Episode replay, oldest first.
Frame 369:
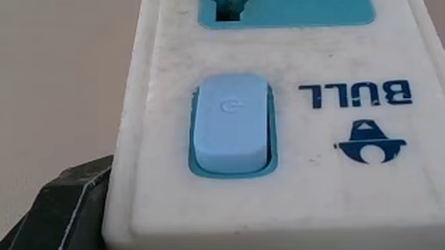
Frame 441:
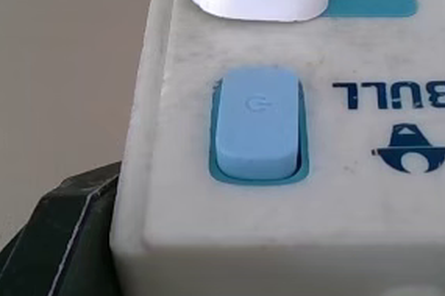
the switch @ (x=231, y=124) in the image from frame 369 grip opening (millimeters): 11
